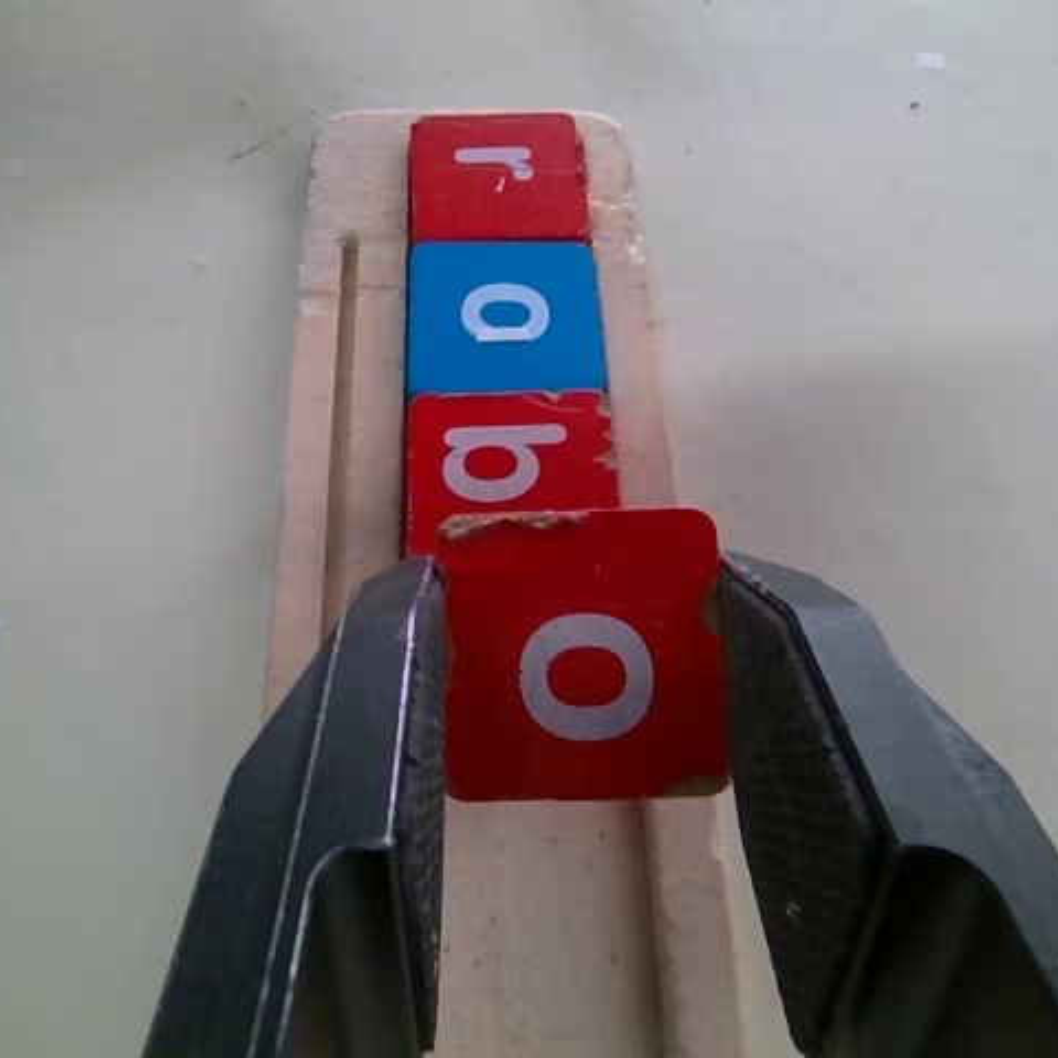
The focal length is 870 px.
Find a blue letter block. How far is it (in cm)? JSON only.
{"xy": [505, 314], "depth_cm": 14.6}
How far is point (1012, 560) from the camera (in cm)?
14.1
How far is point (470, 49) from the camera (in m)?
0.190
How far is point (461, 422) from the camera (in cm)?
13.6
